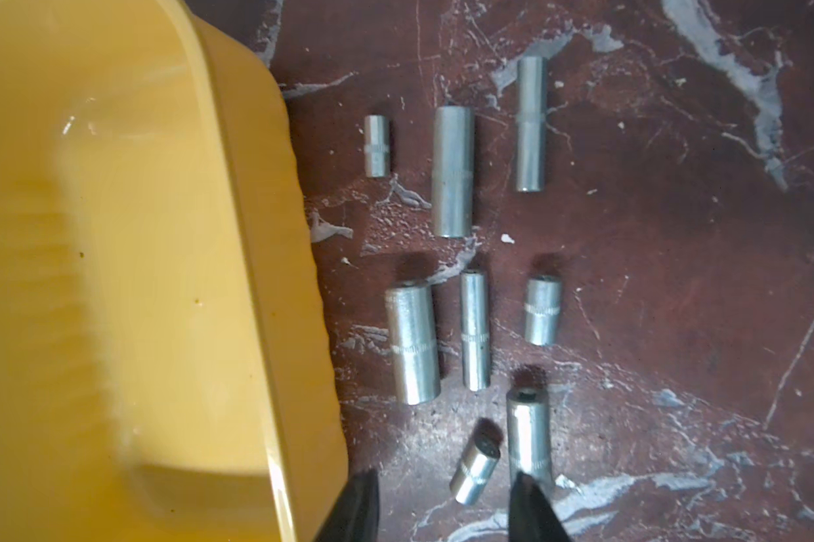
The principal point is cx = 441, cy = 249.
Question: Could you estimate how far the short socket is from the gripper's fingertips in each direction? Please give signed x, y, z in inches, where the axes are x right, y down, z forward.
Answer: (0.6, 1.5, 3.7)

